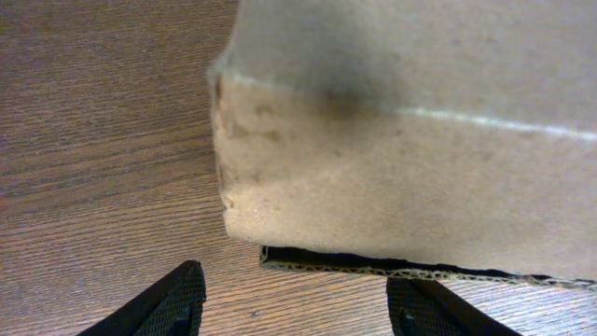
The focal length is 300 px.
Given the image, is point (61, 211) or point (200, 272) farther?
point (61, 211)

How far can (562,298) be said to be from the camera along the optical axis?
165 millimetres

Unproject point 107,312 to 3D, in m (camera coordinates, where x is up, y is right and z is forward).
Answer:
(-0.068, -0.091, 0.142)

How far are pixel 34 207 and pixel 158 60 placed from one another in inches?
3.88

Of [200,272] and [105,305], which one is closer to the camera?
[200,272]

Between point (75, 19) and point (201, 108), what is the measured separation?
91 mm

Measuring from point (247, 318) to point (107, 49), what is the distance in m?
0.17

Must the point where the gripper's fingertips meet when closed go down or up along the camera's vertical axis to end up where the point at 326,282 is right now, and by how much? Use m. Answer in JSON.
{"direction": "down", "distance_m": 0.024}

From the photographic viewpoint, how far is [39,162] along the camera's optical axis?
0.503ft

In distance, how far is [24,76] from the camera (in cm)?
16.3

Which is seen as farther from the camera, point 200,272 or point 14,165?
point 14,165

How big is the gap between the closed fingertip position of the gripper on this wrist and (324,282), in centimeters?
6.5

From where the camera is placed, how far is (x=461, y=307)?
0.06 meters

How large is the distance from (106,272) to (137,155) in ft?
0.19

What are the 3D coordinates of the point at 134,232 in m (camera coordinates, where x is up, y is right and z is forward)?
(-0.032, -0.083, 0.151)

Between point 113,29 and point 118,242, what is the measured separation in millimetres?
121

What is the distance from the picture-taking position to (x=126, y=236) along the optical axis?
0.492 feet

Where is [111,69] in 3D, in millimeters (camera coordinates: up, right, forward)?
(55, -105, 168)

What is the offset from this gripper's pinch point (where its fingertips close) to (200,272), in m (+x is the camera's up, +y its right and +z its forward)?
(0.001, -0.030, -0.001)

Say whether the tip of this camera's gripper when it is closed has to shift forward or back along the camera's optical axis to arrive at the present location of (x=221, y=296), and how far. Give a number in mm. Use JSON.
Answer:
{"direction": "forward", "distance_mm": 53}

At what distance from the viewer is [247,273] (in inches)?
5.98

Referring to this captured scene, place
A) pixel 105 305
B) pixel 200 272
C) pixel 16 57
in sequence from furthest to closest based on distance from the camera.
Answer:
pixel 16 57
pixel 105 305
pixel 200 272

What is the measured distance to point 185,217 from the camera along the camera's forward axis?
0.15 metres

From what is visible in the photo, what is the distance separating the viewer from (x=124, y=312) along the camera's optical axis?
0.06m

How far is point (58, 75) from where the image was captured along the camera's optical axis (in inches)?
6.47

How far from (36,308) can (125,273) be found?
1.59 inches

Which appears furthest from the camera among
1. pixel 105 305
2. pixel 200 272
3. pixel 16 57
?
pixel 16 57
